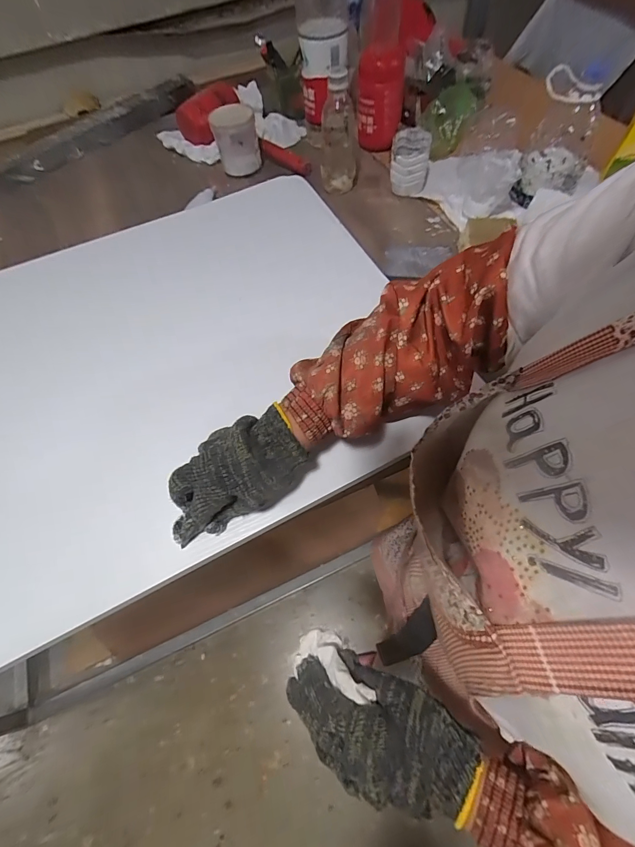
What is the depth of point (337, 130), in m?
0.579
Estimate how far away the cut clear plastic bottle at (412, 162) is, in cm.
62.9
